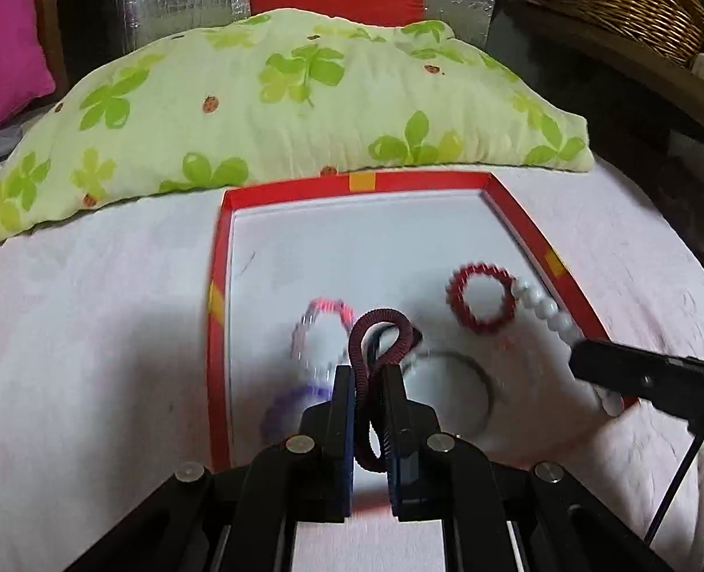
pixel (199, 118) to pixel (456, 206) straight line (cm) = 28
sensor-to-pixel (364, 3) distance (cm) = 62
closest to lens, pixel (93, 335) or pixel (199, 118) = pixel (93, 335)
